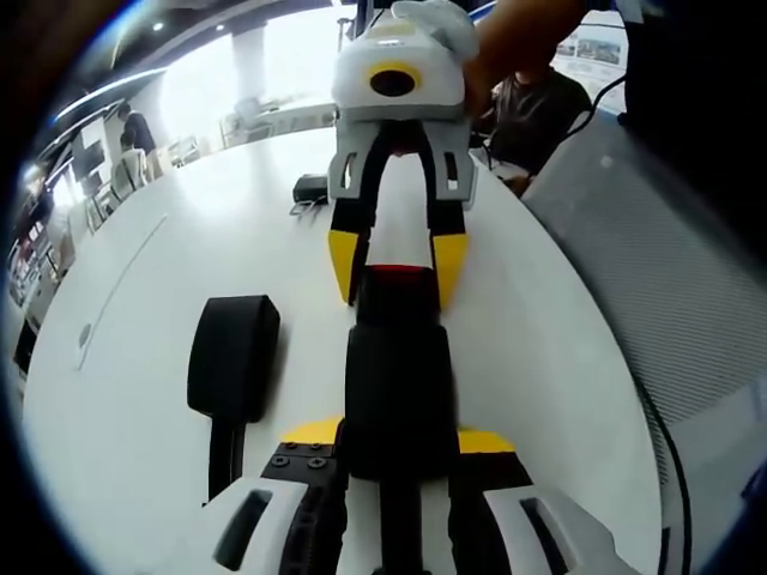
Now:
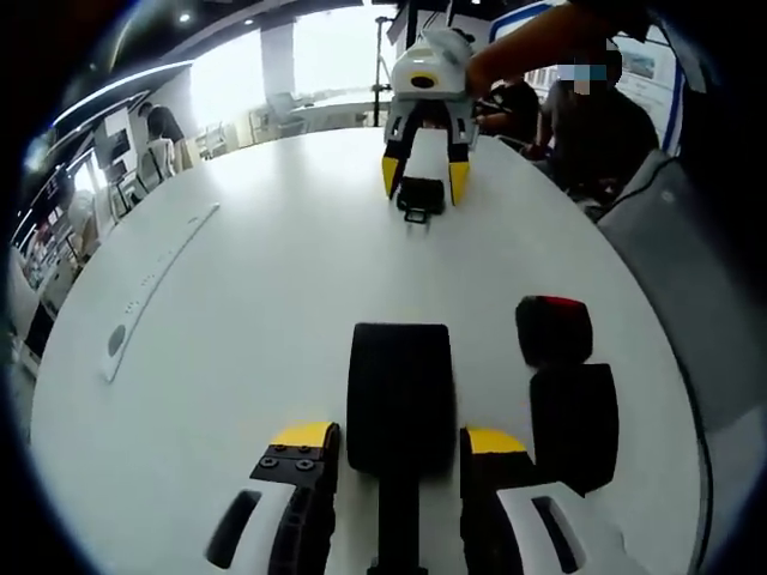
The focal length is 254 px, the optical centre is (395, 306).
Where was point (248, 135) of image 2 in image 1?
[219, 141]
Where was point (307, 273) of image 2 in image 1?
[211, 258]
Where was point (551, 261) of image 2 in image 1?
hidden
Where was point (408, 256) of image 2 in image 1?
[290, 236]
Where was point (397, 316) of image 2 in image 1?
[263, 285]
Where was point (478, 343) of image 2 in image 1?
[327, 304]
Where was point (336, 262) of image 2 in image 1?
[233, 247]
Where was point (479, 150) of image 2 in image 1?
hidden
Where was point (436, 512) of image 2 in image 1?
[260, 459]
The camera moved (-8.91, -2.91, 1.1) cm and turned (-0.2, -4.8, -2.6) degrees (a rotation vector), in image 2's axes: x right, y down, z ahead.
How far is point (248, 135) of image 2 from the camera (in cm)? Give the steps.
In image 1: (219, 141)
Lens distortion: too large to triangulate
Estimated depth ≈ 261.7 cm
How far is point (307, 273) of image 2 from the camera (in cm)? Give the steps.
In image 1: (211, 258)
Lens distortion: too large to triangulate
Estimated depth ≈ 20.6 cm
